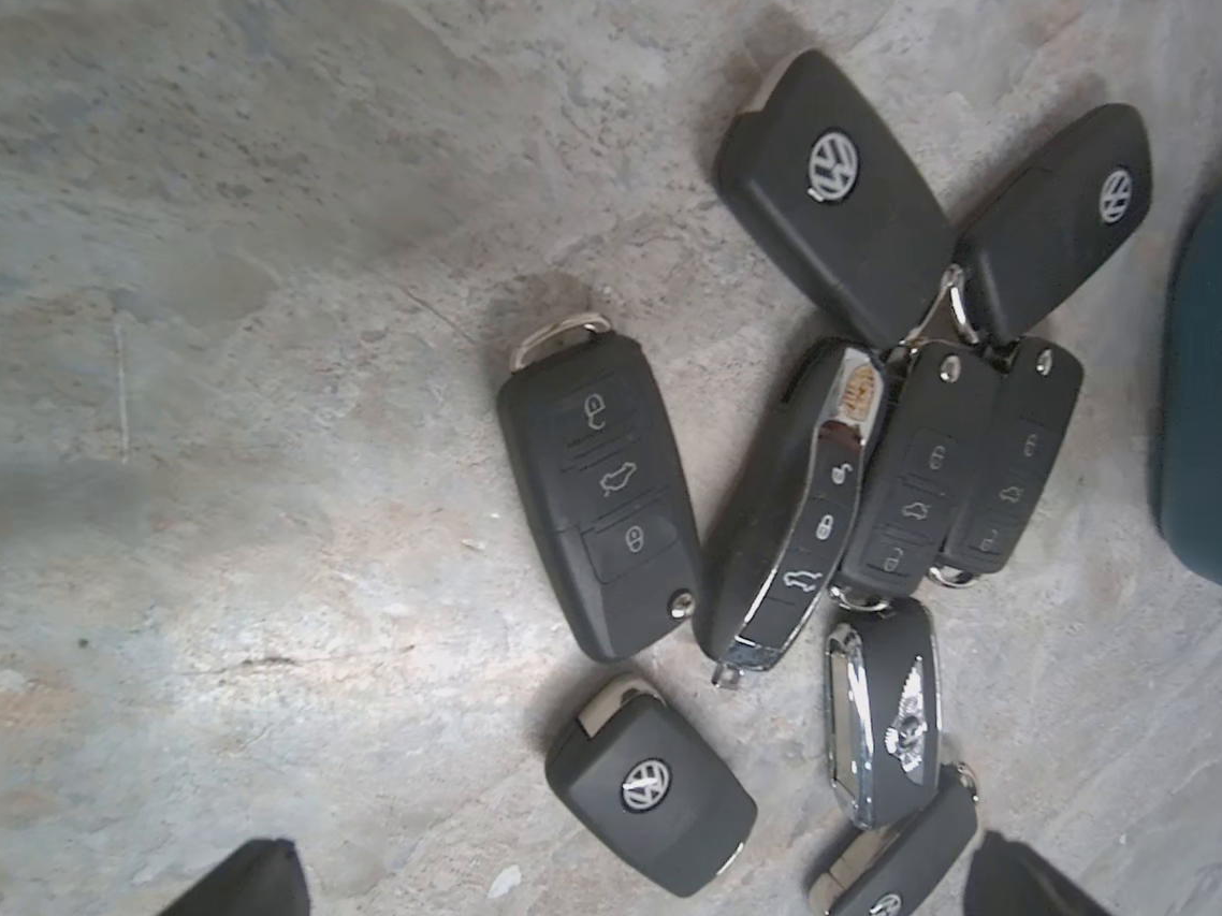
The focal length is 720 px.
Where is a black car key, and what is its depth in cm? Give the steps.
Pixel: (583, 410)
Endpoints: (556, 323), (648, 644)
Span in the image = sqrt((648 - 556)^2 + (644 - 323)^2) = 334 px
Real span: about 6.7 cm
Distance = focal length * real span / span in the image = 720 * 6.7 / 334 = 14.4 cm
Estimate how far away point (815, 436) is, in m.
0.165
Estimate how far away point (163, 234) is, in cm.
11.4
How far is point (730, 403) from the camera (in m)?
0.171
